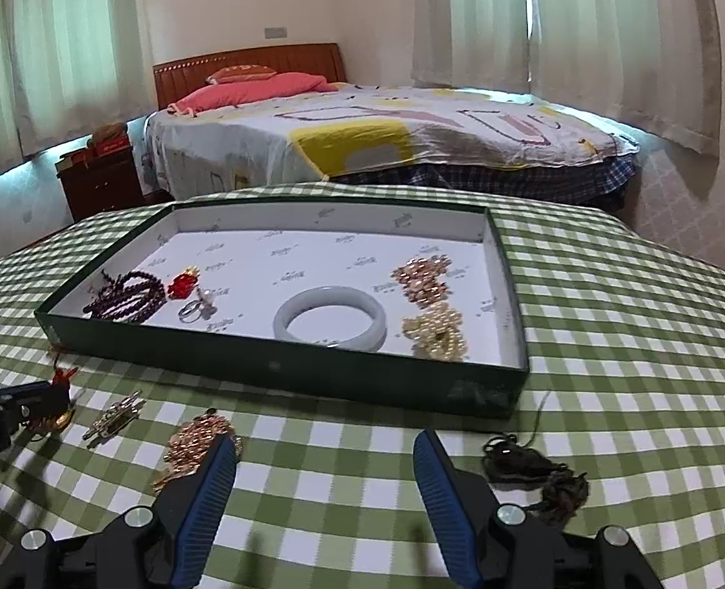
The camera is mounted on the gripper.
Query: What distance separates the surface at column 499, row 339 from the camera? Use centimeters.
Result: 22.4 centimeters or so.
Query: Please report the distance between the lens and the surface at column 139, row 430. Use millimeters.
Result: 169 millimeters.
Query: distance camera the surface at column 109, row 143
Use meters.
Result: Maybe 1.709 meters.
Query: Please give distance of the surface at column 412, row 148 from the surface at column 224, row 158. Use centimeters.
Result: My estimate is 41.3 centimeters.
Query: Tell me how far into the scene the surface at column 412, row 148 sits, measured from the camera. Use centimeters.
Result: I'd estimate 64.2 centimeters.
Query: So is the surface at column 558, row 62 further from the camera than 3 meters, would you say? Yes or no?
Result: No.
